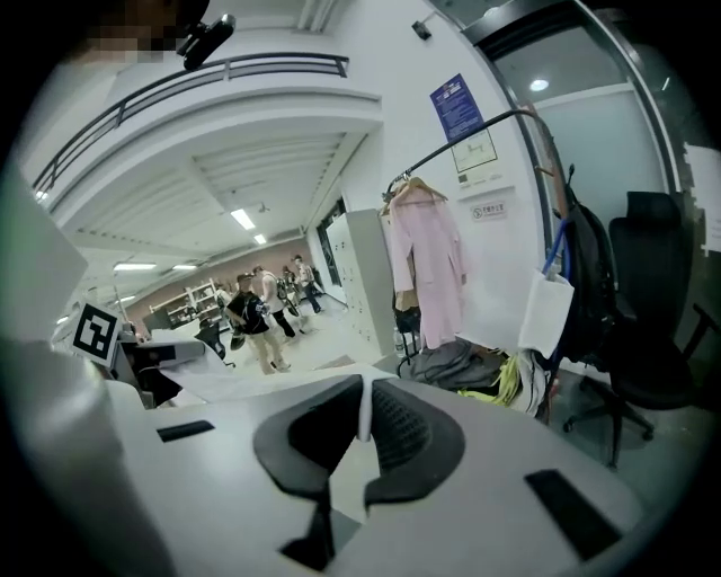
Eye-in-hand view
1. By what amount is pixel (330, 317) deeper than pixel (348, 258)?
193.7 centimetres
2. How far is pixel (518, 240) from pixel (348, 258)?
170.1 centimetres
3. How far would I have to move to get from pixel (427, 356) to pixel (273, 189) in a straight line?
341.4 centimetres
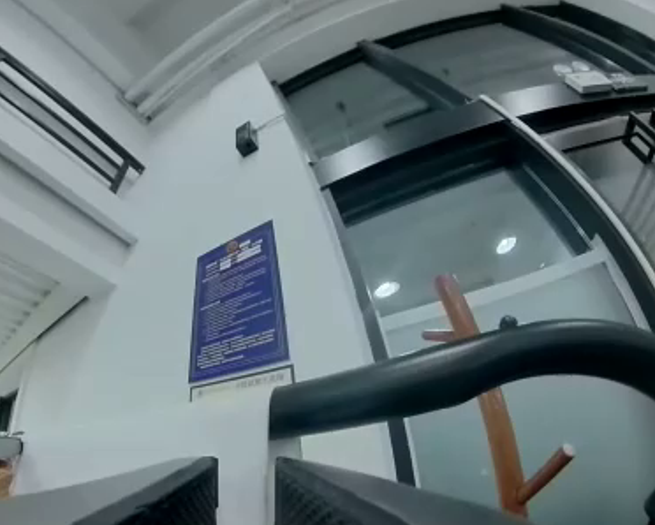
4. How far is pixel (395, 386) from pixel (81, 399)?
130.2 centimetres
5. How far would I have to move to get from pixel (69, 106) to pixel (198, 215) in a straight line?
167.5 centimetres
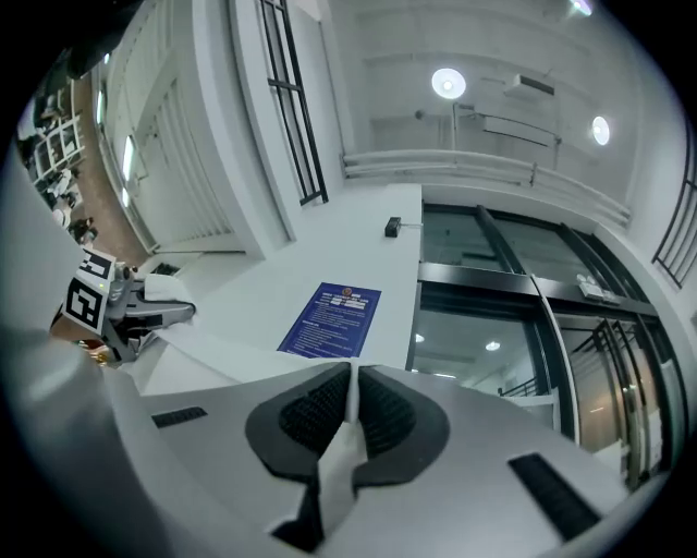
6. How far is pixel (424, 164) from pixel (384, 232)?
223.3 centimetres
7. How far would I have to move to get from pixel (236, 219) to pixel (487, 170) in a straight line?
347.2 centimetres
